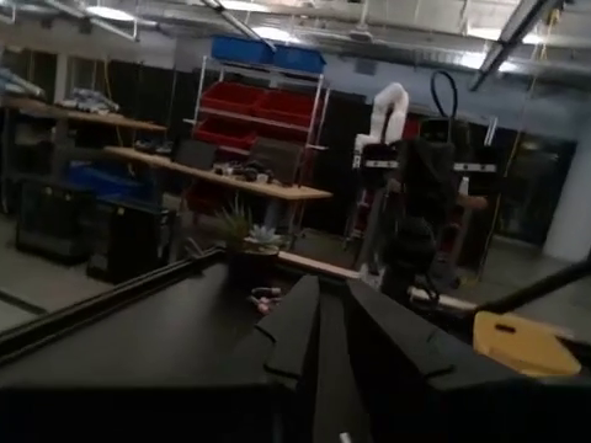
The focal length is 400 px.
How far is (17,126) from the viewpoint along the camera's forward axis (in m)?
3.232

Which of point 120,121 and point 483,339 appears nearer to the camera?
point 483,339

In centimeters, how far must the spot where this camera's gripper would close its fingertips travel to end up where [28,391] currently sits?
8.2

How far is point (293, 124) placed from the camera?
3477 mm

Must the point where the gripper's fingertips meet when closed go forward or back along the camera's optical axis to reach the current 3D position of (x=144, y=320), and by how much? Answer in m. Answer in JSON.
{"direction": "forward", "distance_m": 0.412}

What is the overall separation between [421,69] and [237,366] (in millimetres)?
4408

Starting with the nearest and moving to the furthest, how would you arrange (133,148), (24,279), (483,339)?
(483,339), (24,279), (133,148)

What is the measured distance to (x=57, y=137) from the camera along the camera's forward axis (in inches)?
125.41

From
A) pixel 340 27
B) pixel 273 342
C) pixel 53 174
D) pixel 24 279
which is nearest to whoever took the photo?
pixel 273 342

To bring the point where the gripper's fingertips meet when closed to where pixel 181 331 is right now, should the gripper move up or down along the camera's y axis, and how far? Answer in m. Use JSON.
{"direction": "down", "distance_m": 0.122}

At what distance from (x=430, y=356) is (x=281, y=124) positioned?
11.672 feet

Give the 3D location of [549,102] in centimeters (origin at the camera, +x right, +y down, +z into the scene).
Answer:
(254.8, -119.0, 398.9)

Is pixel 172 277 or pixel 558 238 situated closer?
pixel 172 277

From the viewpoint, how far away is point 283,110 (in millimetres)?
3498

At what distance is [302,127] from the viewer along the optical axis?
11.365 ft

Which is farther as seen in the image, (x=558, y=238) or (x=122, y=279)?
(x=558, y=238)

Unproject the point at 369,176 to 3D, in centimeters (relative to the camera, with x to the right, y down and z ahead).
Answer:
(10.9, -6.6, 58.7)

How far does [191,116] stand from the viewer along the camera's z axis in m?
4.006

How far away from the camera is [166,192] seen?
364.9 centimetres

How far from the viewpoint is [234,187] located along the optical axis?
2698 mm

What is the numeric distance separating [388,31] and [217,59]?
1633 mm

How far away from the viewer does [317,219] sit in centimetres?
374.9

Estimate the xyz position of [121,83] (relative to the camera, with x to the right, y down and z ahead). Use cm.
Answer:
(-181.7, -144.4, 414.2)

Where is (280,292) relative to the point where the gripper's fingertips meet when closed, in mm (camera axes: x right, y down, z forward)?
(-36, 103, 587)

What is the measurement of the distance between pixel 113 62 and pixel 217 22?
1228 millimetres

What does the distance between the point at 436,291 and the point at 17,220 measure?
9.505 feet

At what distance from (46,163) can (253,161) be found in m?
1.699
